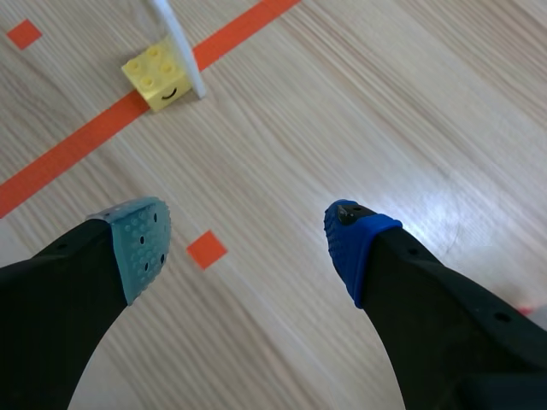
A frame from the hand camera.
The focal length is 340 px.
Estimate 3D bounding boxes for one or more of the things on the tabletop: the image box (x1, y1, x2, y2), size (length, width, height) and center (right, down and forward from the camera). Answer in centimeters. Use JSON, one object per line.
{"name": "yellow toy block", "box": [121, 39, 191, 111], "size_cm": [3.6, 3.5, 2.3], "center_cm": [-7.9, -8.8, 23.4]}

